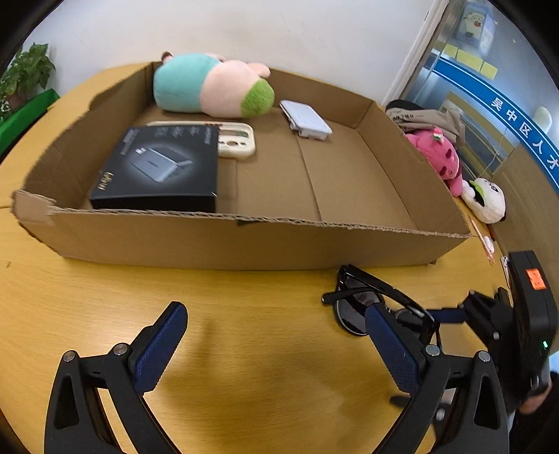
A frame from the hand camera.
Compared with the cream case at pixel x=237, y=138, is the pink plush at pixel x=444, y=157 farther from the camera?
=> yes
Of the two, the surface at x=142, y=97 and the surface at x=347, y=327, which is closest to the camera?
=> surface at x=347, y=327
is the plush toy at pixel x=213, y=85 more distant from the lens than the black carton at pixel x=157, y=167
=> yes
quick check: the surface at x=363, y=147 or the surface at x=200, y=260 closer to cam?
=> surface at x=200, y=260
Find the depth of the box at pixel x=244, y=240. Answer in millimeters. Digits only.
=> 120
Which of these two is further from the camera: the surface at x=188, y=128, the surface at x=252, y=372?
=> surface at x=188, y=128
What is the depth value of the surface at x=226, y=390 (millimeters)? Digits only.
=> 120
